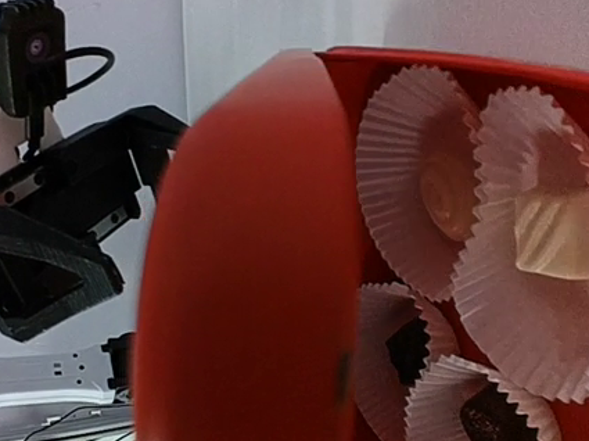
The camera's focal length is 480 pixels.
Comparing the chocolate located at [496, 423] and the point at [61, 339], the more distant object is the point at [61, 339].
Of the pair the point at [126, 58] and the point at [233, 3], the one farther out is the point at [126, 58].
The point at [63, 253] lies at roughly 15.9 centimeters from the camera.
